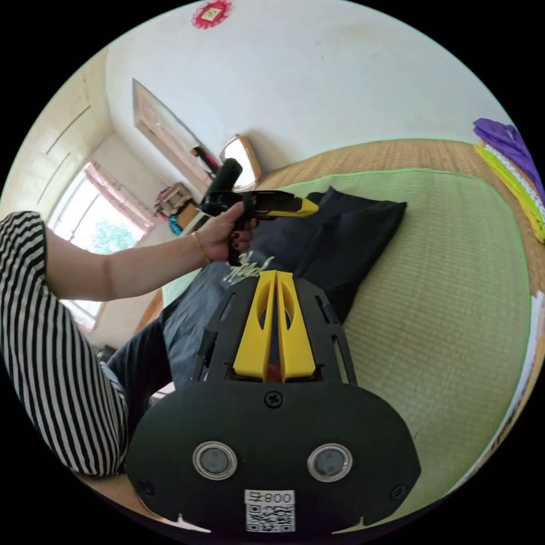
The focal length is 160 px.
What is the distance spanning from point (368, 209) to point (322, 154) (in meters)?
0.555

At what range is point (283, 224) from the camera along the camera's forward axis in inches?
15.82

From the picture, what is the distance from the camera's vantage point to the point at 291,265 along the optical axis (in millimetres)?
295

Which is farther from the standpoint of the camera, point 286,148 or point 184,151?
point 184,151

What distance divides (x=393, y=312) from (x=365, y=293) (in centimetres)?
4.4

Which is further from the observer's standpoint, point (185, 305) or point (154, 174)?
point (154, 174)

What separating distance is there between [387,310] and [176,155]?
251.6cm

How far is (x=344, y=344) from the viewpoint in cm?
6.9

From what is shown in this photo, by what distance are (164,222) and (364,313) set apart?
10.753 feet

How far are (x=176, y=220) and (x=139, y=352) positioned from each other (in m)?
2.240

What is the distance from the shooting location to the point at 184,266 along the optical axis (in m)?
0.243

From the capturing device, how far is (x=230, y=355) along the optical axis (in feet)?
0.206

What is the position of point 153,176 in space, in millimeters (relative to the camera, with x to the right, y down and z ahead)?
(-2200, -1817, 2063)

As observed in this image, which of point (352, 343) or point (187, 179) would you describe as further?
point (187, 179)

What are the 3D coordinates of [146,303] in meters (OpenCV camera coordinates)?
(-2.531, 0.530, 2.525)

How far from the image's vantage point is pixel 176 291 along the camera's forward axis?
620 mm

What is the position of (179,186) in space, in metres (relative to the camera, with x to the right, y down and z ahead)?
(-1.371, -1.306, 1.858)

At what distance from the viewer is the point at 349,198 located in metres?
0.304

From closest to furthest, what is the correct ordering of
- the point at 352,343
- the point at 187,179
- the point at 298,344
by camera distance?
1. the point at 298,344
2. the point at 352,343
3. the point at 187,179

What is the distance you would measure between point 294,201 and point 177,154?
2.219m

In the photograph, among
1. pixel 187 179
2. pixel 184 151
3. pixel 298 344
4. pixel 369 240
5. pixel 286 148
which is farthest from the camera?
pixel 187 179

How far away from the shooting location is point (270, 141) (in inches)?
26.77

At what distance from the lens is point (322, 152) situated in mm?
597
